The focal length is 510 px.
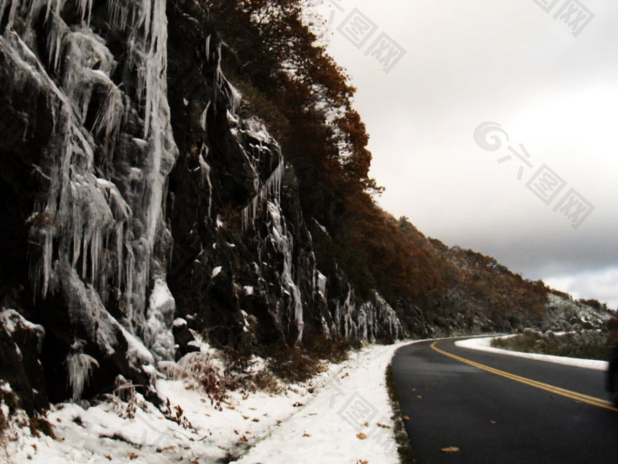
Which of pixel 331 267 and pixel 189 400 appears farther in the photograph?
pixel 331 267

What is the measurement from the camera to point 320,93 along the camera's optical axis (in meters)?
28.7

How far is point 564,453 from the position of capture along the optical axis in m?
5.08

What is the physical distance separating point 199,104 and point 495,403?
9678 millimetres

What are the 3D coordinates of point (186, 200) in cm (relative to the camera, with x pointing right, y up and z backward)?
(-290, 73, -1206)

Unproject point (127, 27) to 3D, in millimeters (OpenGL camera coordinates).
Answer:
(-3586, 4027, -10039)

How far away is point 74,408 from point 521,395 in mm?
6915

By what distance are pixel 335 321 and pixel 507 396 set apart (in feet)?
69.7

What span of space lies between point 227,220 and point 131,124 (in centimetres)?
596

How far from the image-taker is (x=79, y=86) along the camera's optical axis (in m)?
8.07

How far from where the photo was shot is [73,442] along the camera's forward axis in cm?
558

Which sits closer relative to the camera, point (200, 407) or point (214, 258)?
point (200, 407)

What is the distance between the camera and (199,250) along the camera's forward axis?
12367 mm

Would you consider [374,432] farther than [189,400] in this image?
No

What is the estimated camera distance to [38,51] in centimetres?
722

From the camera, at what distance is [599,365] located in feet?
46.9

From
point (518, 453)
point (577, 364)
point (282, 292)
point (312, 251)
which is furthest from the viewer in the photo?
point (312, 251)

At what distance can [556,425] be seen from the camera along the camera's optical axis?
247 inches

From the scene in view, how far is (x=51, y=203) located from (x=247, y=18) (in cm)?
1844

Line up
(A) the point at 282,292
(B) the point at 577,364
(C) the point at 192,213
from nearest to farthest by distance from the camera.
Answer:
(C) the point at 192,213 < (B) the point at 577,364 < (A) the point at 282,292

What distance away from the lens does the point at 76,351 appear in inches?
259

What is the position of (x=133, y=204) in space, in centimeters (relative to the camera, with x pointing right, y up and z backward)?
(-322, 51, -929)

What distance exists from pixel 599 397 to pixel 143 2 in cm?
1090
